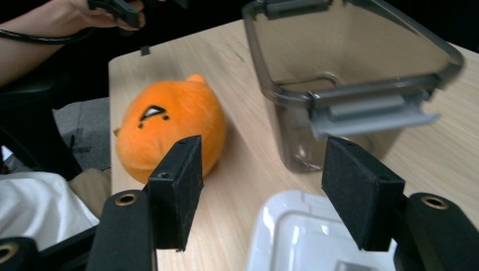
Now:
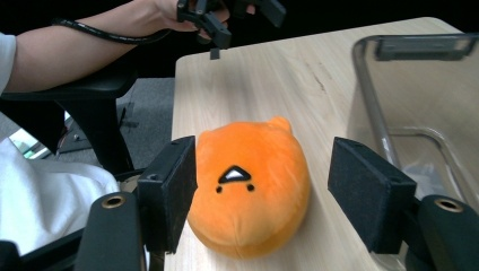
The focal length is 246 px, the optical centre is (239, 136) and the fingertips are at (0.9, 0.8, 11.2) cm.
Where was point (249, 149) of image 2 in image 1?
[163, 93]
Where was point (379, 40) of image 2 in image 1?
[263, 2]
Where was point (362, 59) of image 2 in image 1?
[249, 19]
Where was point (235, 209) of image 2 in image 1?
[155, 136]
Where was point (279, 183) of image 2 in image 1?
[191, 112]
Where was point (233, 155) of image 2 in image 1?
[150, 99]
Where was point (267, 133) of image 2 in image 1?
[181, 83]
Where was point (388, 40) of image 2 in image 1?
[270, 2]
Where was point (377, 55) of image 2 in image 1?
[267, 15]
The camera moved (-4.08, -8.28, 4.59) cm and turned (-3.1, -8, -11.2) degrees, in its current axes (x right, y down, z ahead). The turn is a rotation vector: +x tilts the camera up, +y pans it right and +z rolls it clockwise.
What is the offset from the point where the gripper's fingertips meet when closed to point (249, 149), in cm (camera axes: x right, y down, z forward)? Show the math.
Match in image 1: (163, 93)
Lens distortion: small
Corrected for the turn = (163, 93) rotated by (3.1, 8, 11.2) degrees = (209, 70)
Parallax in y = 70 − 149 = -79 px
Pixels from centre = 70 − 136 = -66 px
Depth = (focal length × move down − pixels from centre × move ahead) ÷ parallax = (246 × (-8.28) − (-66) × 4.59) ÷ (-79) = (-2036.88 − (-302.94)) ÷ (-79) = -1733.94 ÷ (-79) = 21.9 cm
Right of the camera = (x − centre x) × depth ÷ focal length = (249 − 239) × 21.9 ÷ 246 = 0.9 cm
Down from the camera = (y − centre y) × depth ÷ focal length = (149 − 136) × 21.9 ÷ 246 = 1.2 cm
From the fingertips = (right, down, depth) − fingertips = (0.9, 1.2, 21.9) − (0.9, 0.8, 11.2) = (0.0, 0.4, 10.7) cm
Between the fingers? no
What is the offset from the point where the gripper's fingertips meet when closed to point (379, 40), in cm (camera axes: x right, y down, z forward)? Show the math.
Match in image 1: (263, 2)
Lens distortion: small
Corrected for the turn = (263, 2) rotated by (3.1, 8, 11.2) degrees = (328, -9)
Parallax in x = 328 − 379 = -51 px
Pixels from centre = 328 − 239 = 89 px
Depth = (focal length × move right − pixels from centre × move ahead) ÷ parallax = (246 × (-4.08) − 89 × 4.59) ÷ (-51) = (-1003.68 − 408.51) ÷ (-51) = -1412.19 ÷ (-51) = 27.7 cm
Right of the camera ≈ 16.0 cm
Down from the camera ≈ -10.9 cm
From the fingertips = (right, down, depth) − fingertips = (16.0, -10.9, 27.7) − (0.9, 0.8, 11.2) = (15.1, -11.7, 16.5) cm
Between the fingers? no
